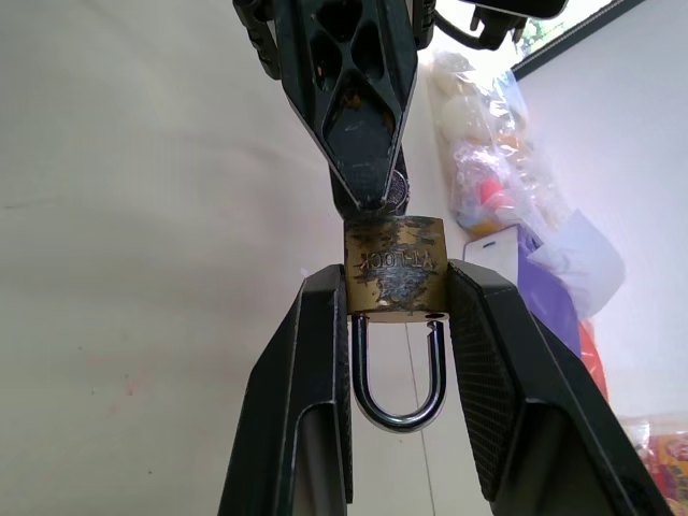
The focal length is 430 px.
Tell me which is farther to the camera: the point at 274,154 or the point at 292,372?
the point at 274,154

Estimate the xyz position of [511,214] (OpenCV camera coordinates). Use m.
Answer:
(0.170, -0.043, 0.417)

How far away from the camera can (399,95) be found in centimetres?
9.0

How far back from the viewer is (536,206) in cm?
44.4

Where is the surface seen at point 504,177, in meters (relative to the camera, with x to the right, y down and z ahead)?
(0.175, -0.084, 0.444)

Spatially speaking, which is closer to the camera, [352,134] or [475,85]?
[352,134]

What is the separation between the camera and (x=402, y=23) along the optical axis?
8.7 centimetres

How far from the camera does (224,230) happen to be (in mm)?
216

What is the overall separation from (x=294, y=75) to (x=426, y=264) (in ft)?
0.17

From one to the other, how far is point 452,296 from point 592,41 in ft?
2.90

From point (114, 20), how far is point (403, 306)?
22.2 centimetres

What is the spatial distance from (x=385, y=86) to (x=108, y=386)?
13.7cm

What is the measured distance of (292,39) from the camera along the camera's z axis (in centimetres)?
8.8

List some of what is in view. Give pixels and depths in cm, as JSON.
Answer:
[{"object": "brass padlock", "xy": [395, 270], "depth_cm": 9.5}]

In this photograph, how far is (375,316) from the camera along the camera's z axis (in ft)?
0.32

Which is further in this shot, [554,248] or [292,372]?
[554,248]

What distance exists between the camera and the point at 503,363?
63 mm

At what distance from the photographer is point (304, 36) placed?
0.285 ft
